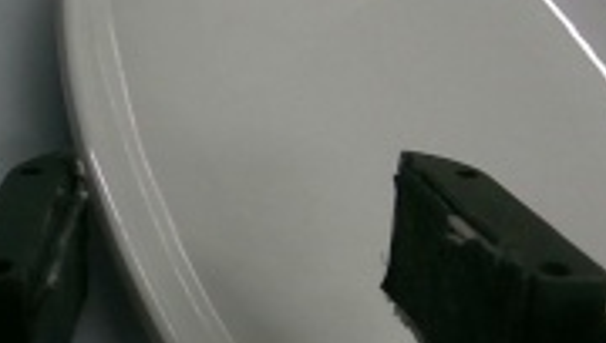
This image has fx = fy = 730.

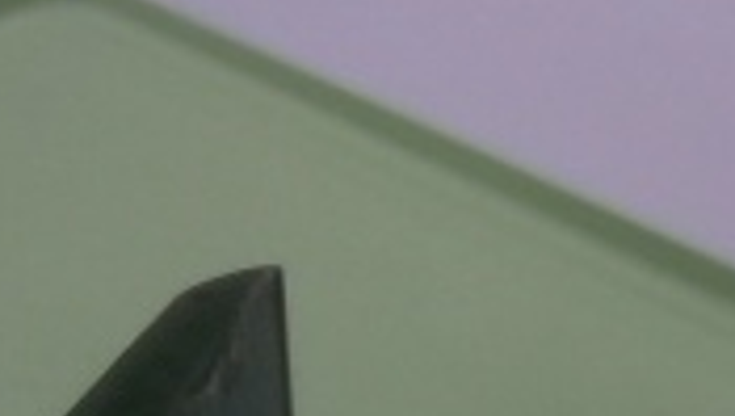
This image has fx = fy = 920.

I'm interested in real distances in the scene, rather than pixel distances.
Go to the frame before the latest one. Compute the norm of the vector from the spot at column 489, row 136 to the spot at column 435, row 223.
11.0 centimeters.

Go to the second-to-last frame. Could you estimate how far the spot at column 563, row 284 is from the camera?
7.2 centimeters.

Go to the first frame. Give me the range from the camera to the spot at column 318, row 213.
13.3 centimeters.

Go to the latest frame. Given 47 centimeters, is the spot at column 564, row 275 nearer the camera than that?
Yes.

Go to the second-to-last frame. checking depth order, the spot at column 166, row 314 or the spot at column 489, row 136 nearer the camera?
The spot at column 166, row 314.

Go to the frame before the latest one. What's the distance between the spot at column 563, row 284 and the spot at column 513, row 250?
0.6 centimeters.

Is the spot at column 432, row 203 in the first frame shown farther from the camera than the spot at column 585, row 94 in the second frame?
No.

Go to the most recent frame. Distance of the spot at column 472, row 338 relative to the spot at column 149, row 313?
9.3 centimeters.

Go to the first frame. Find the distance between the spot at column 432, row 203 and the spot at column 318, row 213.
4.5 centimeters.

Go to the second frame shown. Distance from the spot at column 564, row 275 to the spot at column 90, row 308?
13.9 centimeters.

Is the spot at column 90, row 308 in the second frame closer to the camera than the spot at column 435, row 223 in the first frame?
No.

